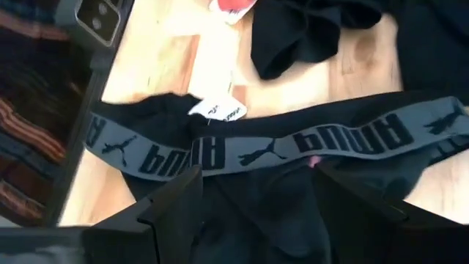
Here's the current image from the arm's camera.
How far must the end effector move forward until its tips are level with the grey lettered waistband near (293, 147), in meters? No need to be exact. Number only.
0.06

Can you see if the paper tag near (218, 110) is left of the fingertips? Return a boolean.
True

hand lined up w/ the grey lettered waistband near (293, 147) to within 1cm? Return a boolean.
False

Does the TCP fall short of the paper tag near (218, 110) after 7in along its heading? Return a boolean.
False

